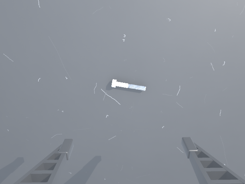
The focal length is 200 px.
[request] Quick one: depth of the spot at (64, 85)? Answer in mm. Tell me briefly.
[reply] 224mm.
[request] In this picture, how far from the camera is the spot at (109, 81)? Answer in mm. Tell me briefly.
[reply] About 221mm.
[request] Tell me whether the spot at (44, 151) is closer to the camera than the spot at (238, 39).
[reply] no
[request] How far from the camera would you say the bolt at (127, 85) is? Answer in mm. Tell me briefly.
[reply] Approximately 216mm.
